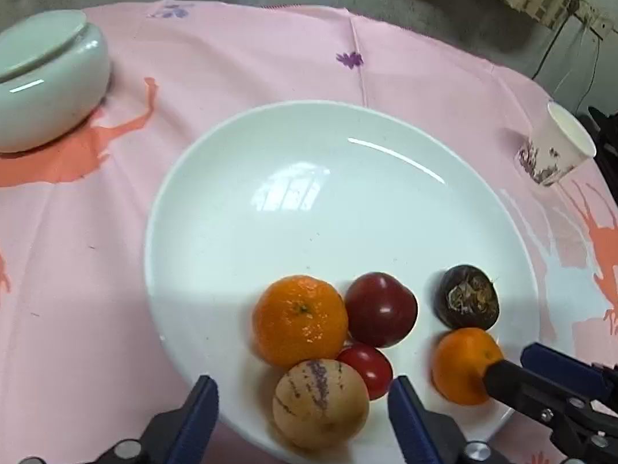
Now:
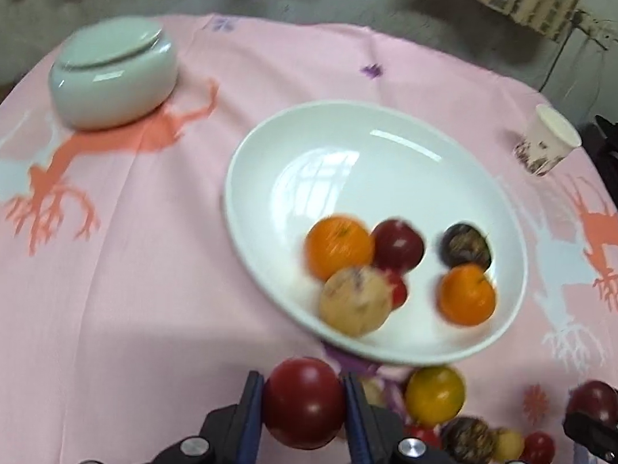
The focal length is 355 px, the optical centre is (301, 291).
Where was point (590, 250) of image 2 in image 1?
[601, 274]
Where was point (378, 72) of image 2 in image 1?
[357, 61]
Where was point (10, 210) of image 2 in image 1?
out of view
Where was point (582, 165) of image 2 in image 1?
[589, 171]
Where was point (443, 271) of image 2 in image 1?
[440, 330]
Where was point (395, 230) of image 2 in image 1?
[378, 290]
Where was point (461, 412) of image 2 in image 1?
out of view
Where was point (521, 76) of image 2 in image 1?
[514, 64]
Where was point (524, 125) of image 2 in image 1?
[528, 125]
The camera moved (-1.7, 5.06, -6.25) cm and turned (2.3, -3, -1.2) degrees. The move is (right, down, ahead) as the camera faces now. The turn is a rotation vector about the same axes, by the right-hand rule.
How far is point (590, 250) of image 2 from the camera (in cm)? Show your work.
Same point in image 1: (601, 274)
Lens distortion: too large to triangulate
Estimated depth: about 32.8 cm
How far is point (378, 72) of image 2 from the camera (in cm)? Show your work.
Same point in image 1: (357, 61)
Lens distortion: too large to triangulate
Estimated depth: about 38.6 cm
